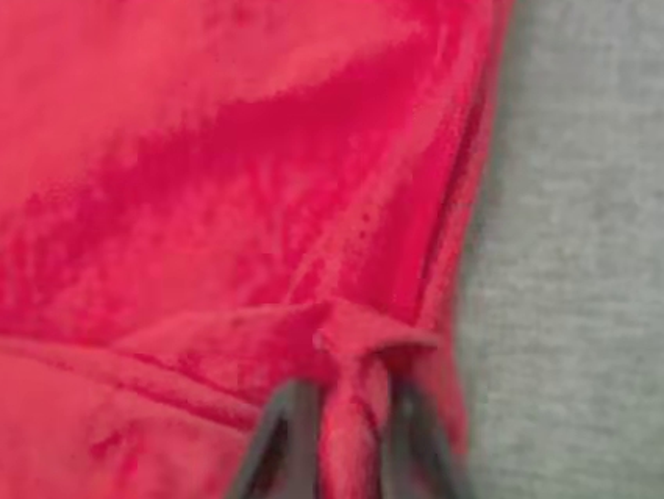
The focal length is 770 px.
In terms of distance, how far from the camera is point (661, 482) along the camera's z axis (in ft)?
0.316

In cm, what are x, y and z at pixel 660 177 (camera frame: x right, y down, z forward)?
(4.7, -1.0, 11.3)

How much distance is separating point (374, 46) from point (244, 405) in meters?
0.059

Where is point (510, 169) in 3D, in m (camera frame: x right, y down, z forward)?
(0.027, -0.012, 0.118)

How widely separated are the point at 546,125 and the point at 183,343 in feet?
0.209

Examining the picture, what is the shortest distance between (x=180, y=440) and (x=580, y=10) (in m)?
0.091

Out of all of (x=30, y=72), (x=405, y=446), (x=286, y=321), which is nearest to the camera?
(x=405, y=446)

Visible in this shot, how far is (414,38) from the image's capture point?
12.3 centimetres

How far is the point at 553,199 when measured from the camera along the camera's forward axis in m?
0.115

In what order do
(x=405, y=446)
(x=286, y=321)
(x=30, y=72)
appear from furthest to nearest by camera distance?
1. (x=30, y=72)
2. (x=286, y=321)
3. (x=405, y=446)

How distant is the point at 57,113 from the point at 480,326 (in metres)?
0.079

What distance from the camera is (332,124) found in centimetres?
12.2

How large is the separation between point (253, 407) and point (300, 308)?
0.050 feet

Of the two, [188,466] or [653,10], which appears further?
[653,10]

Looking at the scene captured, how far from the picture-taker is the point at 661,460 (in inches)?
3.83

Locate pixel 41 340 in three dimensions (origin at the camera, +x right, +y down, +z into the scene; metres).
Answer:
(-0.046, 0.014, 0.120)

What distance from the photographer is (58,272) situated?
12.3cm

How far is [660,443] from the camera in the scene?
0.322 feet

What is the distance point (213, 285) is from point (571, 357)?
0.054 m

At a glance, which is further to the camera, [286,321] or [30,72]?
[30,72]

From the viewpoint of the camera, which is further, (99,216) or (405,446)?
(99,216)

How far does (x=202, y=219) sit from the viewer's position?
12.2cm

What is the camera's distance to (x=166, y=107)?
123 millimetres
